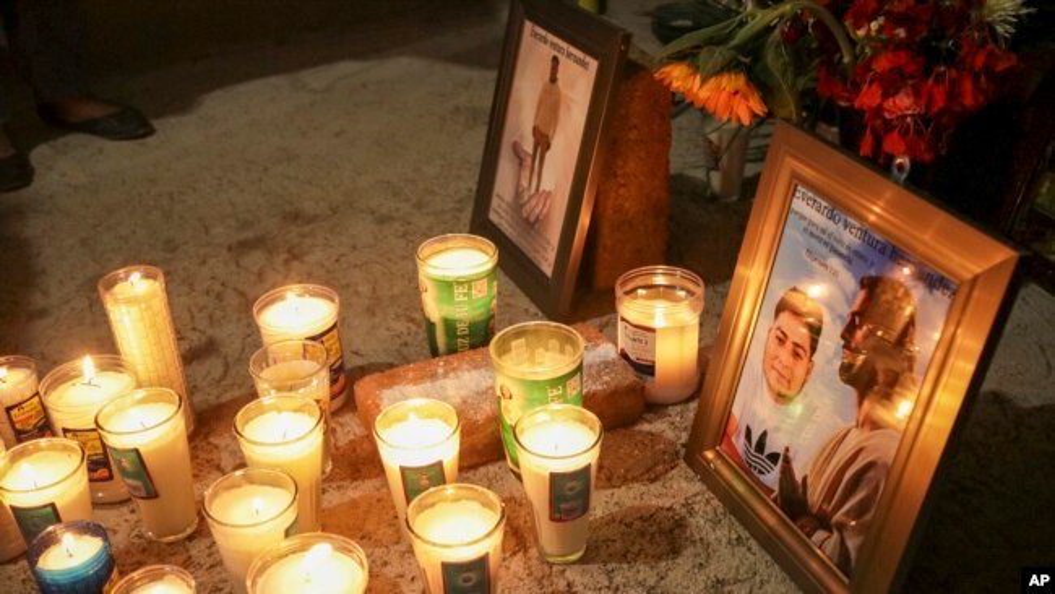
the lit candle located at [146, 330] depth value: 117.4 cm
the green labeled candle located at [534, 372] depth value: 108.2 cm
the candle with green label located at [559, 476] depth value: 102.7 cm
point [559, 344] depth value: 115.3 cm
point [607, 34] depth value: 126.5 cm
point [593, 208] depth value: 134.5 cm
